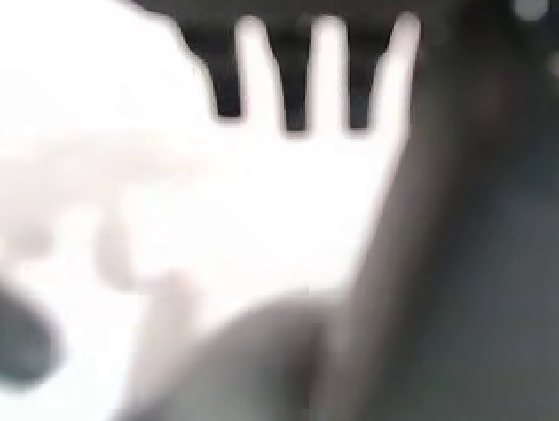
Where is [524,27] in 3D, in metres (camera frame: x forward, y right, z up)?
(0.041, 0.020, 0.015)

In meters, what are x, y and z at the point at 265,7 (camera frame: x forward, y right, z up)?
(0.058, -0.001, 0.022)

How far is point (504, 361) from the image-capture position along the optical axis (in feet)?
0.177

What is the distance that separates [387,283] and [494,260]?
0.014m

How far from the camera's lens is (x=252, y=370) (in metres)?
0.153

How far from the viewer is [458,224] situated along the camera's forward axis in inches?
1.90

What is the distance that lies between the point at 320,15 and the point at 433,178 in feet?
0.073

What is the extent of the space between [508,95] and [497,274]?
0.017m

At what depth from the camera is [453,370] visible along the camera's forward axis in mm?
57

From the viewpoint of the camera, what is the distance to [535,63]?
0.129 feet

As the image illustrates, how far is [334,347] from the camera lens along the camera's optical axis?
7.6 centimetres

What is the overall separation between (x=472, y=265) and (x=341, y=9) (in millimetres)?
29

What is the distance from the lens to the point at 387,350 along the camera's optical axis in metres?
0.061

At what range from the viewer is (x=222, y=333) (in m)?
0.173

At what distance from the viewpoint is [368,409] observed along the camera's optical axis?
0.223 feet

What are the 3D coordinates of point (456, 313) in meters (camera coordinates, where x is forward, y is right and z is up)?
(0.053, 0.018, -0.010)
